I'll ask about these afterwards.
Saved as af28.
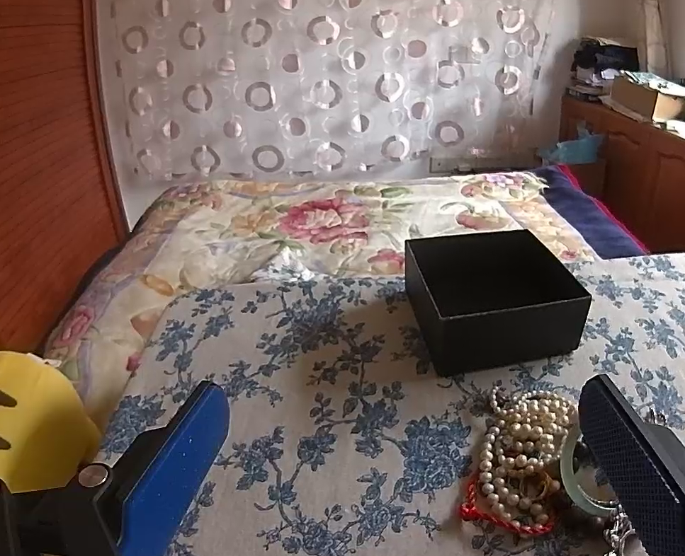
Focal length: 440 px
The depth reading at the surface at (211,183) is 144cm.
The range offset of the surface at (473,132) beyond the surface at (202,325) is 170cm.
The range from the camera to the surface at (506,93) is 199cm.
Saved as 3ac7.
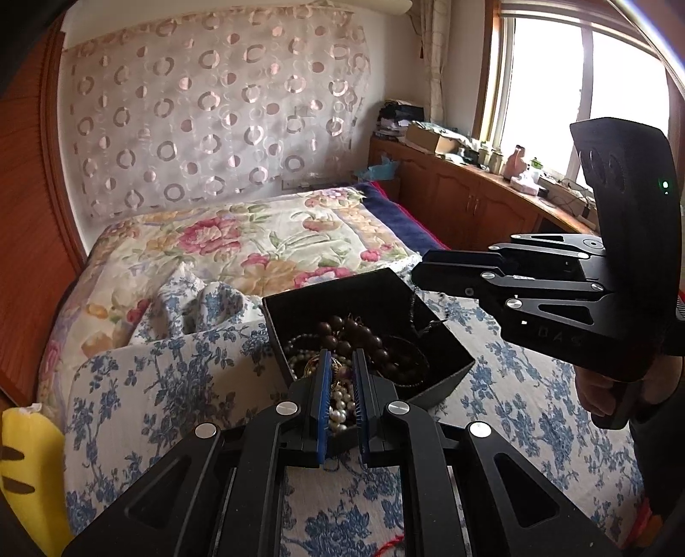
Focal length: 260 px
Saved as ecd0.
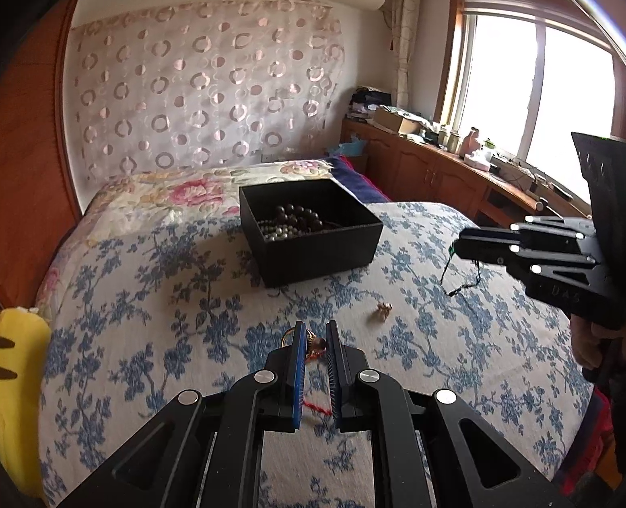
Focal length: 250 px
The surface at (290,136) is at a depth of 199cm.
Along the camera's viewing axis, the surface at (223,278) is 24cm out.
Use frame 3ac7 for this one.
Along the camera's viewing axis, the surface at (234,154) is 158cm out.
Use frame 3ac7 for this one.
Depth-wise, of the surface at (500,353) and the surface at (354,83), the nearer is the surface at (500,353).
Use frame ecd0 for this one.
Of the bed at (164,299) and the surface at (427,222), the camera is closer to the bed at (164,299).
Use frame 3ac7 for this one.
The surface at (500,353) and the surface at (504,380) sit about 4cm from each other.
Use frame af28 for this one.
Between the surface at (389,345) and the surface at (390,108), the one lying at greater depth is the surface at (390,108).
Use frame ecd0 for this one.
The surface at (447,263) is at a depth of 31cm.
